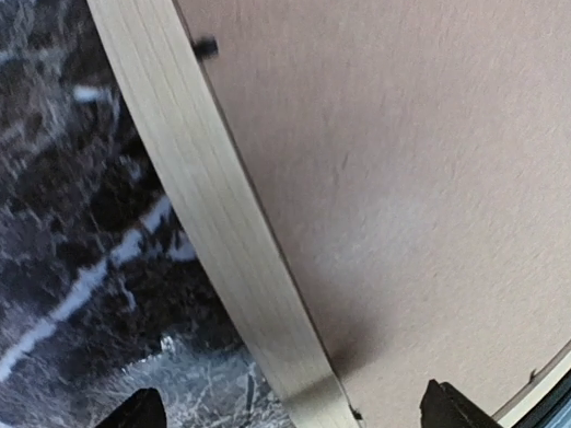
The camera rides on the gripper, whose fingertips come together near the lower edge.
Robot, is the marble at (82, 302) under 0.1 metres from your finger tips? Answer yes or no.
yes
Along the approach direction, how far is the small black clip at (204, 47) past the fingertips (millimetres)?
29 millimetres more.
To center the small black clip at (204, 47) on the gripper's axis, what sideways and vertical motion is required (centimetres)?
You'd move 2.2 centimetres to the left and 8.9 centimetres up.
